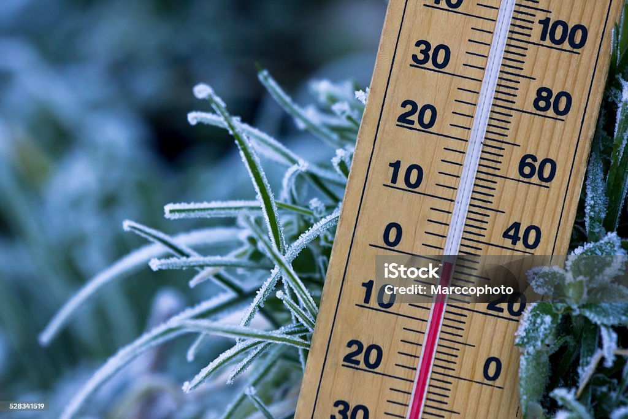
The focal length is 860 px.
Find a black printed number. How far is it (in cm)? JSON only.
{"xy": [563, 33], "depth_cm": 14.5}
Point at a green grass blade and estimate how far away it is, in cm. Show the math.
Location: (129, 269)
Edges: (39, 335), (235, 228)
Span in pixels = √((235 - 39)² + (335 - 228)²) = 223 px
Physical span ≈ 4.4 cm
Depth = focal length · physical span / span in pixels = 860 · 4.4 / 223 = 17.0 cm
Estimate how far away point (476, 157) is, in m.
0.145
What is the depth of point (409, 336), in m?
0.142
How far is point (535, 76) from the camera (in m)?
0.145
